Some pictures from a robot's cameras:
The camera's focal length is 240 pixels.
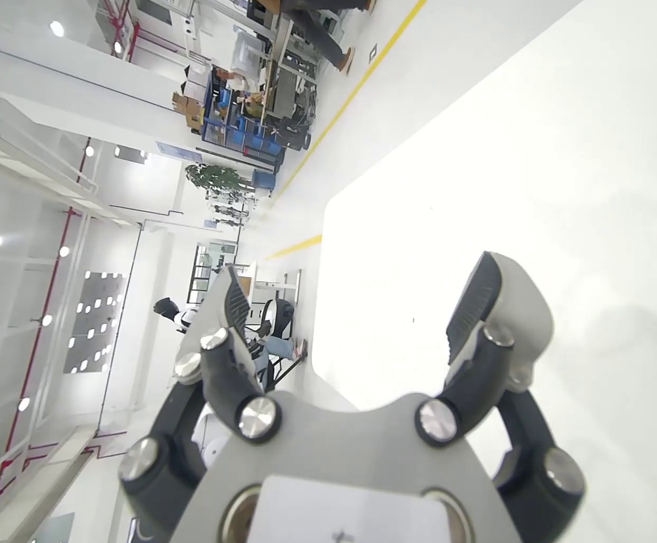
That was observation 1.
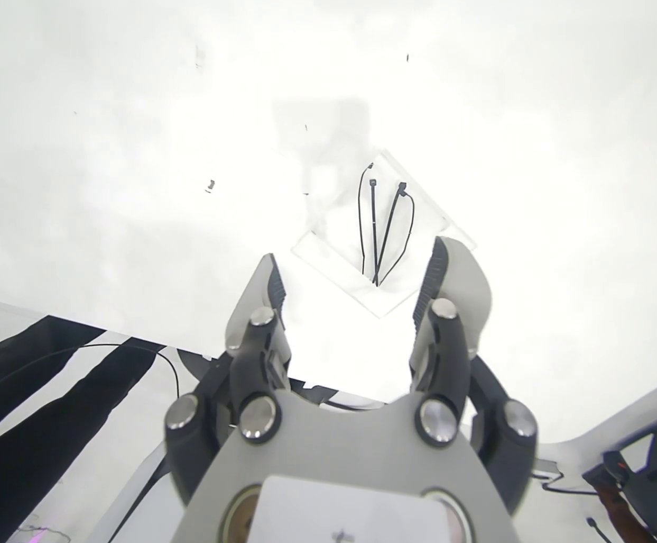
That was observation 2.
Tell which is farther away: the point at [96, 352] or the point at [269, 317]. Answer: point at [96, 352]
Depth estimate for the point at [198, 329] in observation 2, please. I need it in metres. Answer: 0.3
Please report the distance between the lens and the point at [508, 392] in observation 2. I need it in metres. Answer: 0.3
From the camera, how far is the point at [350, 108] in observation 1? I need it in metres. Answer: 2.4
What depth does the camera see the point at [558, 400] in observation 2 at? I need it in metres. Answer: 0.3
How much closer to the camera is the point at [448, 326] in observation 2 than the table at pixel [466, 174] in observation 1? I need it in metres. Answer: 0.3
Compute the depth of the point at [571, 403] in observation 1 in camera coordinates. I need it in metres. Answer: 0.2
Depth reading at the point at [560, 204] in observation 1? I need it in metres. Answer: 0.2
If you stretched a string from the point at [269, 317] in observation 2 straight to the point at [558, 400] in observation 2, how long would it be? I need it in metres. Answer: 0.4
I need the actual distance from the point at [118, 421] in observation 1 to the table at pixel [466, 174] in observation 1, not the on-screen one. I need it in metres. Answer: 7.9
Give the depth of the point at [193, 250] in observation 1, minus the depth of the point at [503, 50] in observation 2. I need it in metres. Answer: 6.3
